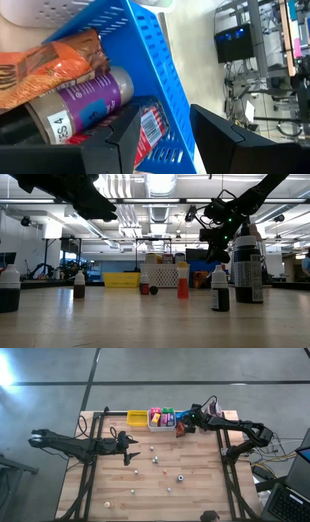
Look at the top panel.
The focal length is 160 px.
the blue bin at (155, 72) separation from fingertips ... 2.9cm
